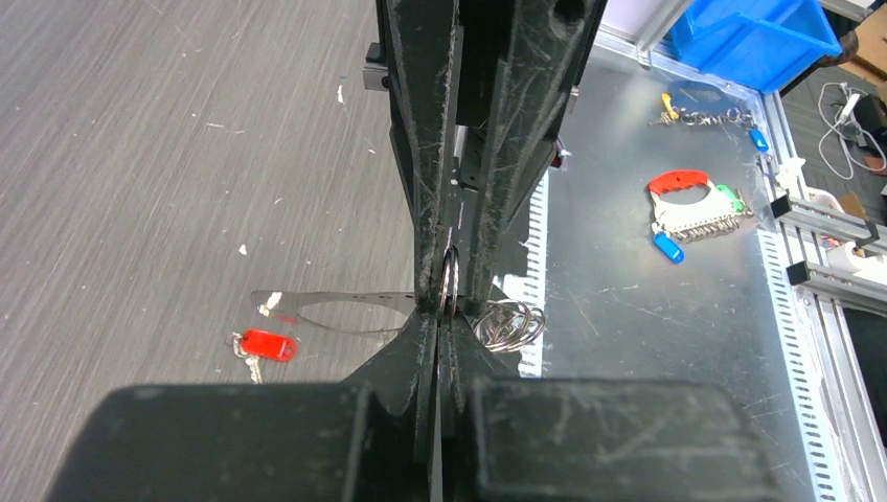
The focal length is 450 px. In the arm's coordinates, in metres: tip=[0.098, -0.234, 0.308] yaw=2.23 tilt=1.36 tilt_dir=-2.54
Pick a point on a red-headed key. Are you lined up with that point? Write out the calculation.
Red-headed key: at (263, 344)
Where the gripper would land if lowered straight down: (435, 307)
Offset right in the image ≈ -0.088 m
Offset up in the image ≈ 0.061 m (as if seen from straight overhead; perspective puts the point's pixel below the landing spot)
Image right, in the arm's axes = (cos(yaw), sin(yaw)) = (cos(2.23), sin(2.23)) = (-0.612, 0.790)
Image up, in the arm's axes = (-sin(yaw), cos(yaw)) = (-0.790, -0.612)
Move = offset right · image right + offset up · image up = -0.088 · (-0.612, 0.790) + 0.061 · (-0.790, -0.612) = (0.006, -0.107) m
Target = tip + move = (0.098, -0.234) + (0.006, -0.107) = (0.104, -0.341) m
Distance to move = √(0.006² + (-0.107)²) = 0.107 m
Lined up (within 0.02 m)? 0.107 ≥ 0.02, so no
